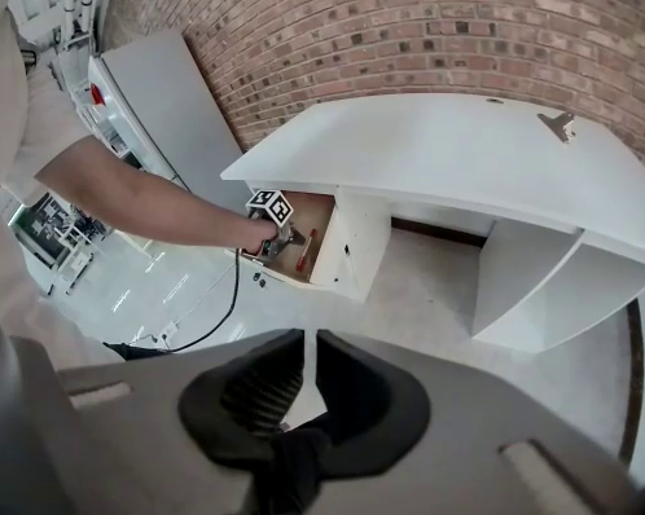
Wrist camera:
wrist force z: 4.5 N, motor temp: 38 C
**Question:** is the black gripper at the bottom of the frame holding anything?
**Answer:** No, its jaws look empty.

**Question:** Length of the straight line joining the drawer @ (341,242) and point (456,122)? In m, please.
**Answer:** 0.440 m

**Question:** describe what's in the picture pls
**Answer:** A wrist-view shot of a white desk against a brick wall, with a person's arm reaching in from the left to an open drawer holding a device with a black-and-white marker cube.

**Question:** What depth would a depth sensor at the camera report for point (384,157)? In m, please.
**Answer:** 0.347 m

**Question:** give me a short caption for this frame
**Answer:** Person reaching into a white desk's drawer

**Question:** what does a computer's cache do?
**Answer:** It keeps frequently used data close at hand so it can be accessed faster.

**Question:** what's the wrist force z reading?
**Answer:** 4.5 N

